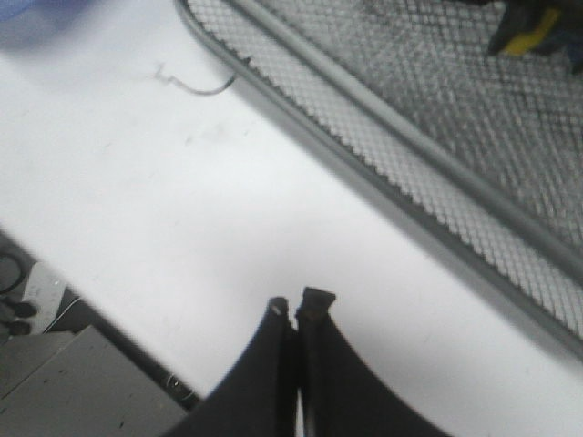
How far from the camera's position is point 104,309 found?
0.215 m

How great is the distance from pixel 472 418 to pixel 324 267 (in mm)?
96

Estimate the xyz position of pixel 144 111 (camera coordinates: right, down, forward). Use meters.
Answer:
(-0.070, -0.047, 0.219)

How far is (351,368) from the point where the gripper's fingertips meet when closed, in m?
0.039

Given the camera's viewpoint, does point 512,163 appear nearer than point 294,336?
No

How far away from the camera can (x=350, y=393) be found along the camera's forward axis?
71 mm

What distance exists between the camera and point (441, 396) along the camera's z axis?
8.20 inches

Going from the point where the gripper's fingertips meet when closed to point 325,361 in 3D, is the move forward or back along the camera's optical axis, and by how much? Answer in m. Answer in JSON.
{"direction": "back", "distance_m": 0.036}

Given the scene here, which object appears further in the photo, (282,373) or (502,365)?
(502,365)

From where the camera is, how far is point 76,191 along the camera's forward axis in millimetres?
217

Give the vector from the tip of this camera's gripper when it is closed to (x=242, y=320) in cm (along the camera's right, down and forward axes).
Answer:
(-2.5, 2.1, 9.6)

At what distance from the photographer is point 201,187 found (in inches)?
8.47

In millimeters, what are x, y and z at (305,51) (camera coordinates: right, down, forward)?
(7, -68, 196)

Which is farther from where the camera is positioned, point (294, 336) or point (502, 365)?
point (502, 365)

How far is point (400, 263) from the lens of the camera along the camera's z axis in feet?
0.692

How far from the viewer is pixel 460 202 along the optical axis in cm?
21.1

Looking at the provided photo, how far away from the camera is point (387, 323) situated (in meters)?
0.210

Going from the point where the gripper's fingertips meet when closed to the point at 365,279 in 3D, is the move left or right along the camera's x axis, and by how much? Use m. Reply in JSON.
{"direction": "right", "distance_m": 0.033}

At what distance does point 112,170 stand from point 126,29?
7.0cm

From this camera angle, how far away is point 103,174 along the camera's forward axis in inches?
8.55

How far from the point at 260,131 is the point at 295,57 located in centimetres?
3.7

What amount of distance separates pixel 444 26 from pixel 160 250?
0.551 ft

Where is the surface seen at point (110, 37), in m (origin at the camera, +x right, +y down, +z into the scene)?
(-0.087, -0.083, 0.222)

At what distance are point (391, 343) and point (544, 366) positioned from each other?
7.0cm
